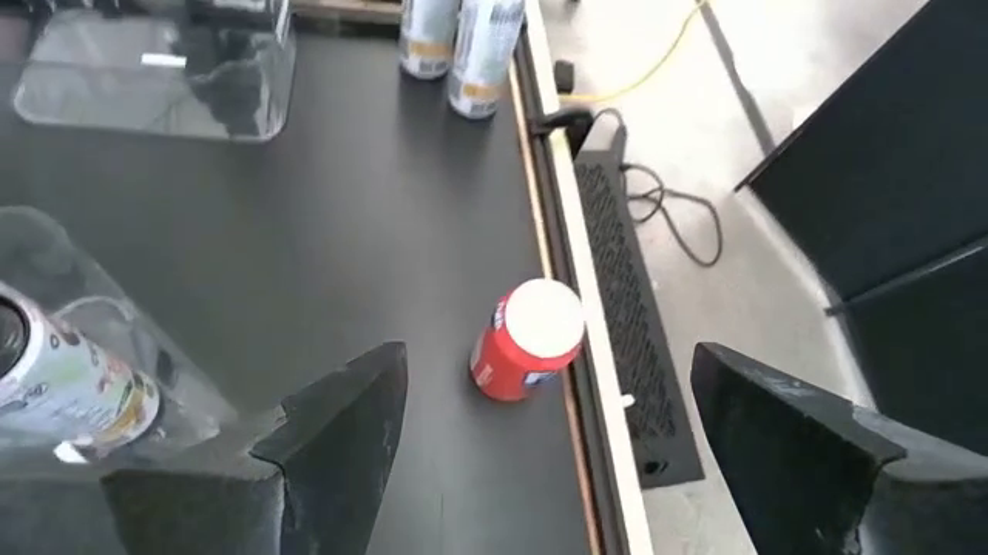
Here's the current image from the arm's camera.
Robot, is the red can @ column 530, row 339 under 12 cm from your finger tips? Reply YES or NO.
NO.

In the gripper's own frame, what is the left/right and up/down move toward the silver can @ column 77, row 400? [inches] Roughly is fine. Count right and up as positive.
-10, -4

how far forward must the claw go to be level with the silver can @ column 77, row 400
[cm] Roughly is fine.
14

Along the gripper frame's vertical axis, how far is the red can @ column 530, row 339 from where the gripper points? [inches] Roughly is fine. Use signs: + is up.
-4

